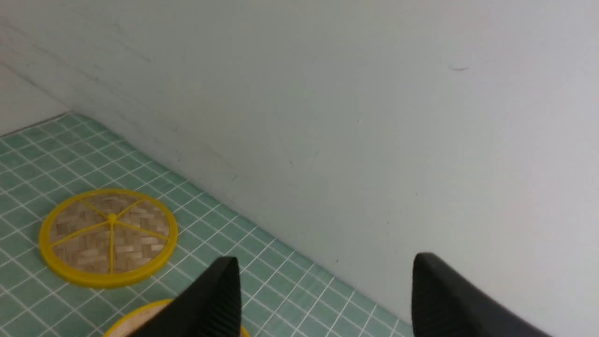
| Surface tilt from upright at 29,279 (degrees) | 90 |
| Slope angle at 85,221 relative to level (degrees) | 12 |
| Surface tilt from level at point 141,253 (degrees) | 15 |
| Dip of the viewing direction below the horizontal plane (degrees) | 34 |
